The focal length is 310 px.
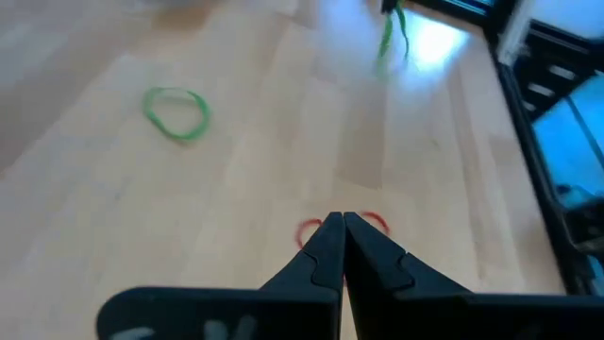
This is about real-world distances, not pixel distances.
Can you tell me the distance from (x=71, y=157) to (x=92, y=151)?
1.4 cm

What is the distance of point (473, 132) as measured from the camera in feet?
1.230

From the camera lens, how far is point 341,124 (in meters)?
0.323

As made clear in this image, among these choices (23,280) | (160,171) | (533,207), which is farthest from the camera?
(533,207)

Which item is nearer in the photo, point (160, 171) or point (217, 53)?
point (160, 171)

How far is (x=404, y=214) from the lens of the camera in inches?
10.95

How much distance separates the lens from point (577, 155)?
6.351 feet

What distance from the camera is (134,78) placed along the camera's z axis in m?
0.287

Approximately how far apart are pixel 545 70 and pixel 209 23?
630mm

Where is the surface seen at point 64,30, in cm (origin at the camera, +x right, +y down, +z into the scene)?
(-23.8, -14.1, 29.9)

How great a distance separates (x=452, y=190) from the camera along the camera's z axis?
31.1 centimetres

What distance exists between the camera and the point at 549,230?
1.027 ft

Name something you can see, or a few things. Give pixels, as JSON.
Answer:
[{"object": "red band", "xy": [381, 221]}]

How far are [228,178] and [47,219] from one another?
0.123m

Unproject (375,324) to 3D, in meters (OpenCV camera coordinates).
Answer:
(0.016, 0.034, 0.068)

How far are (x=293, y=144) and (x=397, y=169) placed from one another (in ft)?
0.356

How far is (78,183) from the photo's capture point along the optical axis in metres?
0.220

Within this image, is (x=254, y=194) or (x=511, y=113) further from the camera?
(x=511, y=113)
